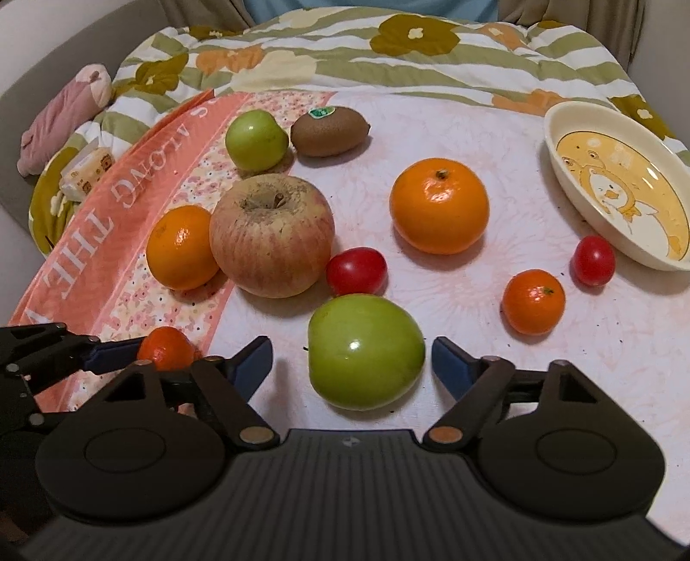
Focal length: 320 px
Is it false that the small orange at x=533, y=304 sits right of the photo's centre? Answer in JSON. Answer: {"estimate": "no"}
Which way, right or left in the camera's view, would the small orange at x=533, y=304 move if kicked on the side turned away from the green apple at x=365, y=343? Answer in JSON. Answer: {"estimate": "left"}
